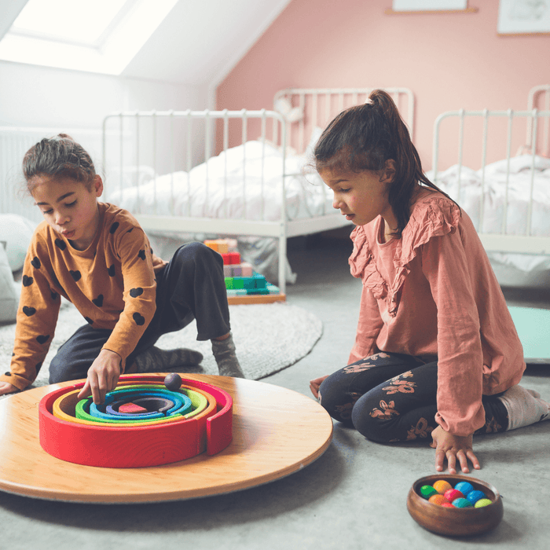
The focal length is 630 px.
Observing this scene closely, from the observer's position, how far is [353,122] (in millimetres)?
1094

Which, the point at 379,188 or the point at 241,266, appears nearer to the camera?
the point at 379,188

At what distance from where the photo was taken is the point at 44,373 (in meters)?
1.64

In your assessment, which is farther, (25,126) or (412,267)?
(25,126)

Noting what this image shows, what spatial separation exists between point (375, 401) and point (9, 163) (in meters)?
2.65

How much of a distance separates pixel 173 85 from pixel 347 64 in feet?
4.03

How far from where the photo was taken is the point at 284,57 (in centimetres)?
456

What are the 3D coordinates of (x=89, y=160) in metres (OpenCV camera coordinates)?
(-0.39, -0.24, 1.33)

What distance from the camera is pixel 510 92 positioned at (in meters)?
4.03

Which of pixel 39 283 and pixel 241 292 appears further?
pixel 241 292

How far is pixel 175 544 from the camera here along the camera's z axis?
0.86m

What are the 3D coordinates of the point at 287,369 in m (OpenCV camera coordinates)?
(0.04, 0.26, 1.72)

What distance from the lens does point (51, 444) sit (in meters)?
1.01

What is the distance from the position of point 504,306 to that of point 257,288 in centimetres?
152

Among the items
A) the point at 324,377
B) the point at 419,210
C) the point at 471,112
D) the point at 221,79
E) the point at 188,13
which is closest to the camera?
the point at 419,210

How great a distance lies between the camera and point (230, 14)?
4184mm

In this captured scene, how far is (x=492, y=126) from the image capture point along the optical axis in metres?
4.06

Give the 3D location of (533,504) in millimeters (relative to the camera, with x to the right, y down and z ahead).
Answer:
(401, 355, 975)

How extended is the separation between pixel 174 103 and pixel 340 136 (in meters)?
3.58

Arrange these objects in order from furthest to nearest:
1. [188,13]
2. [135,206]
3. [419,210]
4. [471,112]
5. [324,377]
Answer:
[188,13] → [135,206] → [471,112] → [324,377] → [419,210]

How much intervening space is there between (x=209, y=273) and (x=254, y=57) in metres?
3.50

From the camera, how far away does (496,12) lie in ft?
13.1

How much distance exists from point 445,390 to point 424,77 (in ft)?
11.7
